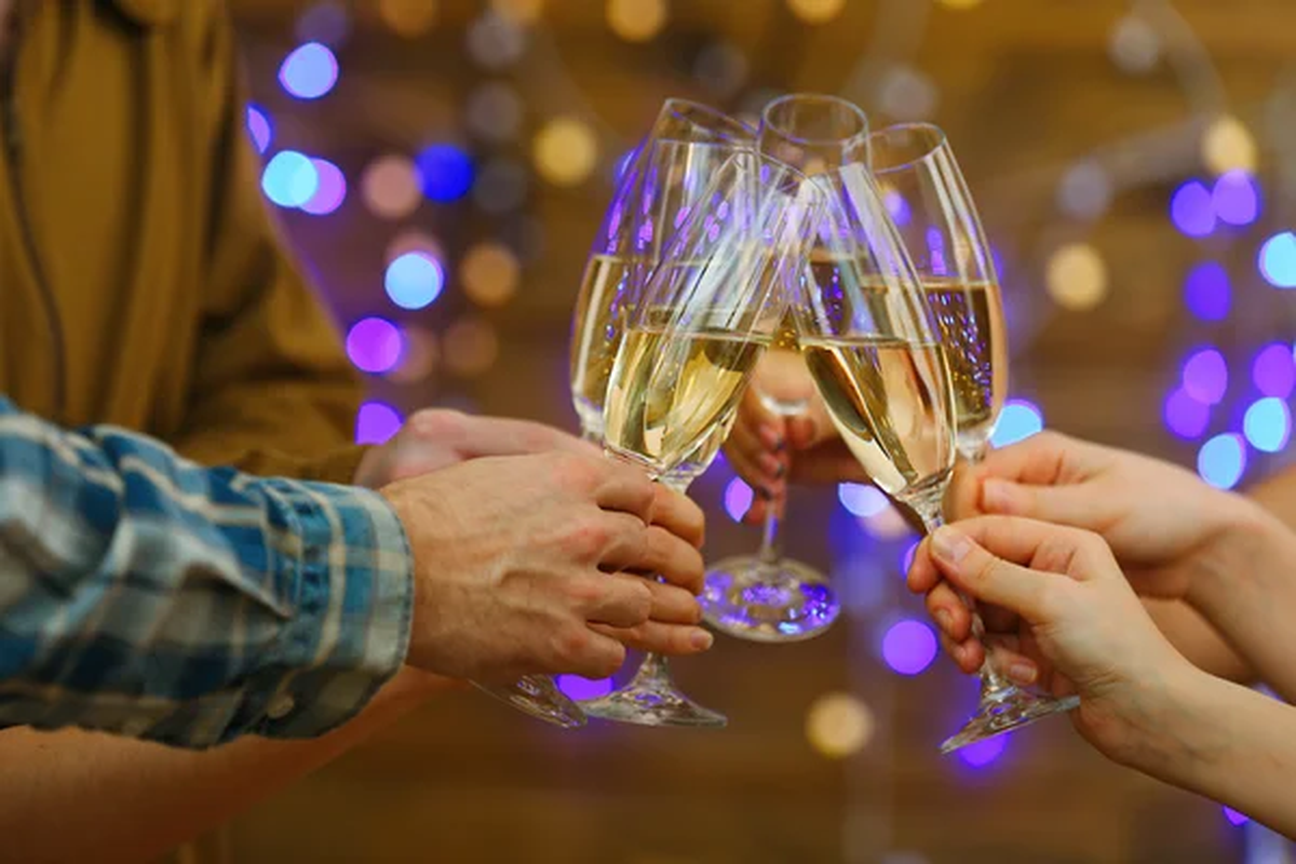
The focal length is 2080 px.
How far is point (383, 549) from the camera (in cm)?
70.8
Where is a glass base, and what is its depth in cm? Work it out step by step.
Location: (767, 599)
Endpoints: (703, 592), (841, 608)
Apparent size = √((841 − 703)² + (608 − 592)²) = 139 px
True size ≈ 6.1 cm
Depth = focal length × true size / apparent size = 2080 × 6.1 / 139 = 91.3 cm
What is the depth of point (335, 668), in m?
0.694
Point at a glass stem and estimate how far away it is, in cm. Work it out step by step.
Location: (977, 625)
Endpoints: (927, 495), (996, 694)
Apparent size = √((996 − 927)² + (694 − 495)²) = 211 px
True size ≈ 8.4 cm
Depth = focal length × true size / apparent size = 2080 × 8.4 / 211 = 82.8 cm
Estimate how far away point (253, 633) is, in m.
0.677
